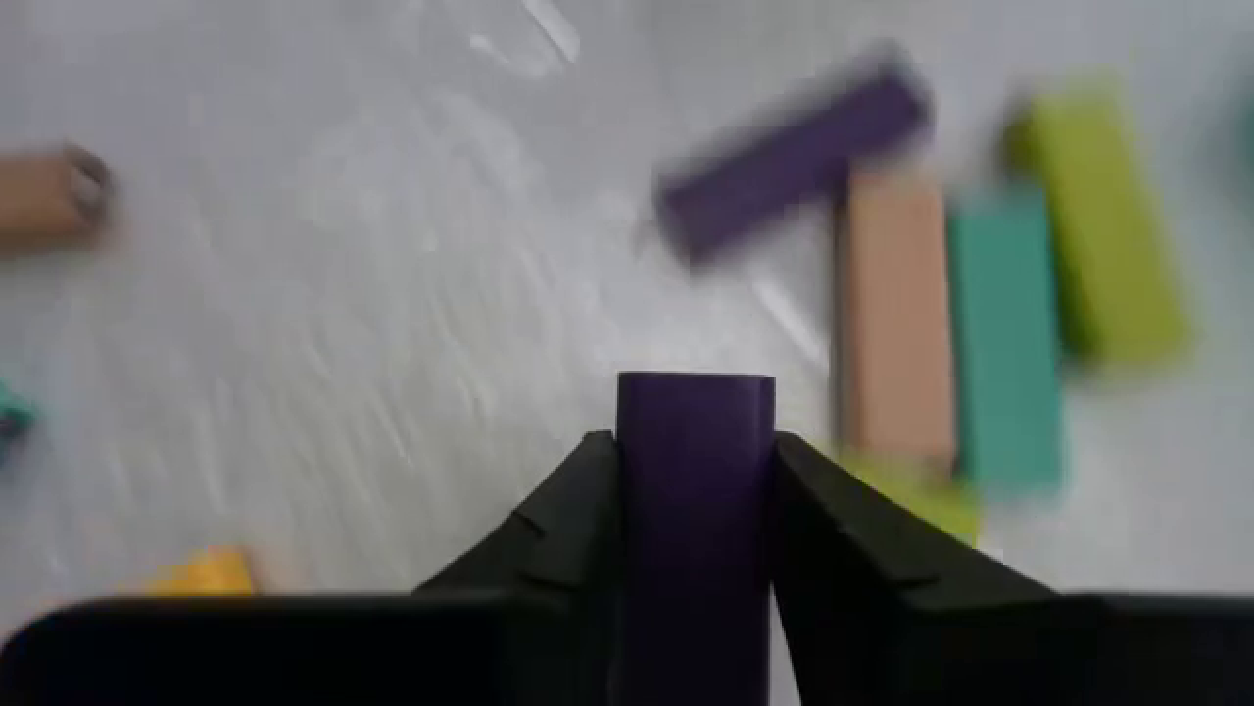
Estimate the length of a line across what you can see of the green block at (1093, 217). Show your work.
True span ≈ 7.3 cm
Edges: (1056, 93), (1139, 365)
Span in the image = √((1139 - 1056)² + (365 - 93)²) = 284 px
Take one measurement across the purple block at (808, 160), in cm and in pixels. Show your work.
True span ≈ 7.9 cm
Edges: (668, 237), (925, 97)
Span in the image = √((925 - 668)² + (237 - 97)²) = 293 px
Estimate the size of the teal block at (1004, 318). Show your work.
True span ≈ 7.4 cm
Edges: (998, 193), (1013, 493)
Span in the image = √((1013 - 998)² + (493 - 193)²) = 300 px
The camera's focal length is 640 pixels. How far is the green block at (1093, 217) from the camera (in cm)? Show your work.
Depth = focal length × true span / span in the image = 640 × 7.3 / 284 = 16.5 cm
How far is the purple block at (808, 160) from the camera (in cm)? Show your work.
Depth = focal length × true span / span in the image = 640 × 7.9 / 293 = 17.3 cm
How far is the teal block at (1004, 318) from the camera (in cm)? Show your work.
Depth = focal length × true span / span in the image = 640 × 7.4 / 300 = 15.8 cm
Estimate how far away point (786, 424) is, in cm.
16.8
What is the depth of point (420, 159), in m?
0.191
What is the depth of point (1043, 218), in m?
0.160
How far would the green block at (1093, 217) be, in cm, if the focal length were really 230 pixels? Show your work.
Depth = focal length × true span / span in the image = 230 × 7.3 / 284 = 5.9 cm
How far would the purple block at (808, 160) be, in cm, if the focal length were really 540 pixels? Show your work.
Depth = focal length × true span / span in the image = 540 × 7.9 / 293 = 14.6 cm
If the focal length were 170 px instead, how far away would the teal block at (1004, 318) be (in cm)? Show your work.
Depth = focal length × true span / span in the image = 170 × 7.4 / 300 = 4.2 cm
